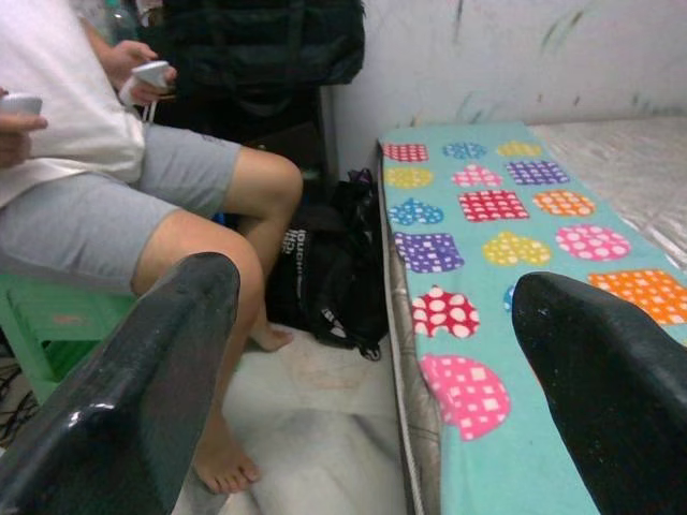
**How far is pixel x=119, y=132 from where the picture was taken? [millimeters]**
719 mm

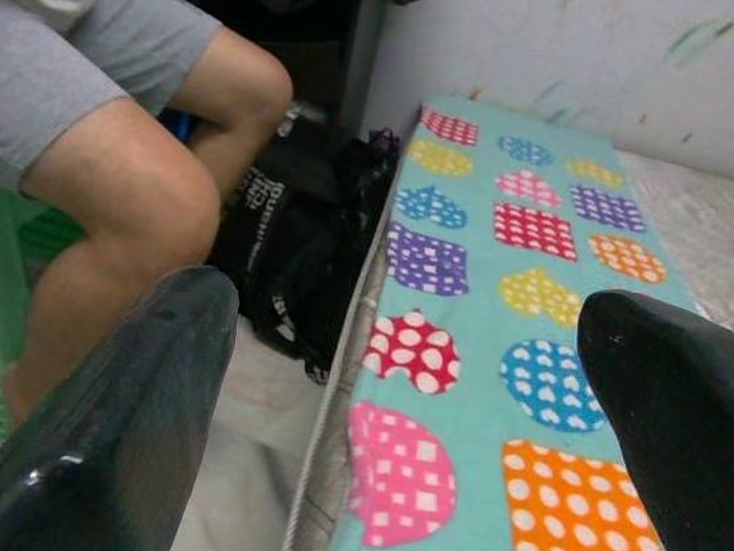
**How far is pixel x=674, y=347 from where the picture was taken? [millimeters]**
75 mm

